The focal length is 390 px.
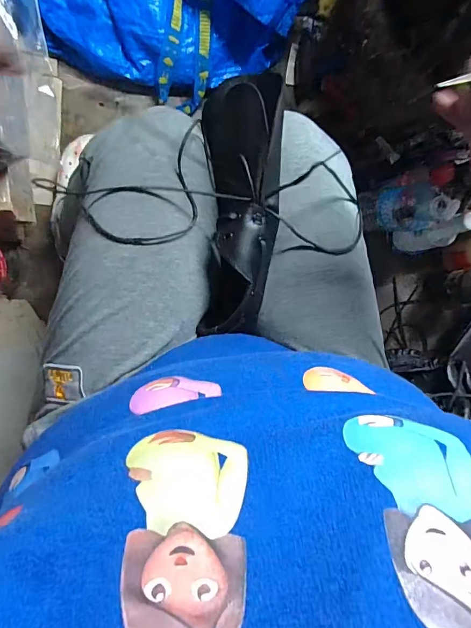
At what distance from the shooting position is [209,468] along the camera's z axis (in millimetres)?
163

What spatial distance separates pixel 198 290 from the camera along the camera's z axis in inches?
13.60

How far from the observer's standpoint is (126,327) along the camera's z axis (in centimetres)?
31.9

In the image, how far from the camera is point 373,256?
31.81 inches

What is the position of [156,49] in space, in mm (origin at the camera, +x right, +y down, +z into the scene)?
(-135, -452, 672)

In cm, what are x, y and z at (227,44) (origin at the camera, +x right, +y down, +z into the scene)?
(-1.4, -48.0, 70.3)

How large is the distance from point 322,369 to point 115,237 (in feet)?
0.640

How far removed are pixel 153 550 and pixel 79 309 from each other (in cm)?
22.8

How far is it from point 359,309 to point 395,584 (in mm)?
249

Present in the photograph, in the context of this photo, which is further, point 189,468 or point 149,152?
point 149,152

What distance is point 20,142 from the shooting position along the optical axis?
496mm

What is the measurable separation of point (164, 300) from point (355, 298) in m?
0.169

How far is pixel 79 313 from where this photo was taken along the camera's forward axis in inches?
12.75

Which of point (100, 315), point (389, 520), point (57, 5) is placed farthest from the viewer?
point (57, 5)

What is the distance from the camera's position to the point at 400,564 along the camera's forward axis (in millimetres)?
139

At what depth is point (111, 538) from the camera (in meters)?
0.140

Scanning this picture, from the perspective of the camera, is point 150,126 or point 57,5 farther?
point 57,5

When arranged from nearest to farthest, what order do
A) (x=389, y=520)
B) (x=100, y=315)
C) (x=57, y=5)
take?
(x=389, y=520) → (x=100, y=315) → (x=57, y=5)

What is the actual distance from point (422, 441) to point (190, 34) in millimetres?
754

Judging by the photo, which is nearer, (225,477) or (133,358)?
(225,477)

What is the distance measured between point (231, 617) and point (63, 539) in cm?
6.4

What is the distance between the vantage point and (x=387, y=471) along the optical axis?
0.162m

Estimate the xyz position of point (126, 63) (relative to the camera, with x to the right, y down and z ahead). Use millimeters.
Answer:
(-192, -439, 689)
